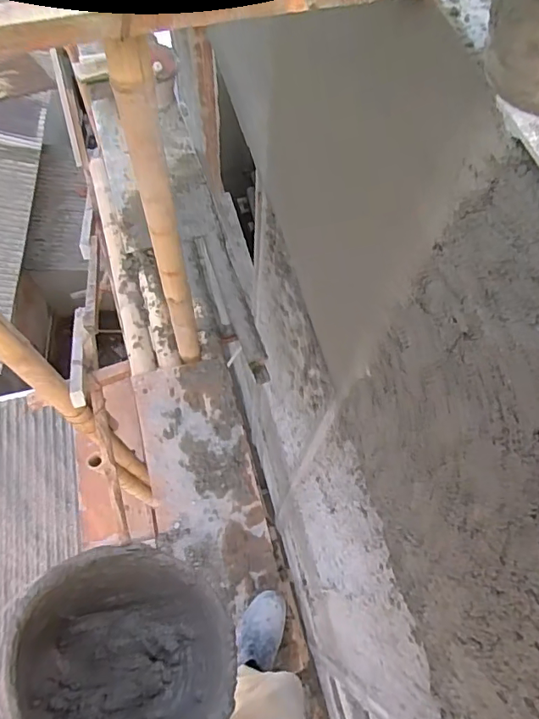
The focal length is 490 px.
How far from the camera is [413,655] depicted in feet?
4.879

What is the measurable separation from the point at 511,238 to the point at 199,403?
39.35 inches

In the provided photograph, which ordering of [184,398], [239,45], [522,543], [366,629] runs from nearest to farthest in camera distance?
[522,543] → [184,398] → [239,45] → [366,629]

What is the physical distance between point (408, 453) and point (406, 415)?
10.1 centimetres

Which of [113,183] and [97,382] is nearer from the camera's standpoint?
[97,382]

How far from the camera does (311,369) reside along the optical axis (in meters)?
1.845

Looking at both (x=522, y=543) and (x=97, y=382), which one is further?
(x=97, y=382)

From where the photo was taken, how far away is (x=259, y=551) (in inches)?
49.39

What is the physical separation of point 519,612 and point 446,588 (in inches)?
11.22

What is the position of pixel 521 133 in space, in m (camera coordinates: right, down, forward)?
(0.291, -0.260, 0.567)

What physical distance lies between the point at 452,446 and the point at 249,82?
142.1 centimetres

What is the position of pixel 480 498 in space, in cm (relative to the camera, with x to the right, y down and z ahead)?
(36.7, 24.2, 85.3)

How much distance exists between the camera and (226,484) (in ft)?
4.399

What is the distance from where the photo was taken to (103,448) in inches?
65.30

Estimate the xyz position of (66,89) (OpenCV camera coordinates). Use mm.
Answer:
(-990, -1316, 2398)

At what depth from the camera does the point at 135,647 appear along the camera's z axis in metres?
0.642

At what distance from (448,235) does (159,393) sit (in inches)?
37.10

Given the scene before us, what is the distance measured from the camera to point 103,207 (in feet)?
5.683

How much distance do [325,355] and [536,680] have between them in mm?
984

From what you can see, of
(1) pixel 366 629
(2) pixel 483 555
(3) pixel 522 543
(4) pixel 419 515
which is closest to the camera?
(3) pixel 522 543

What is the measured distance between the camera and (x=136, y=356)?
152.2 centimetres

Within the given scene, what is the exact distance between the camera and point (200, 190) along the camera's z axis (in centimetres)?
172.7
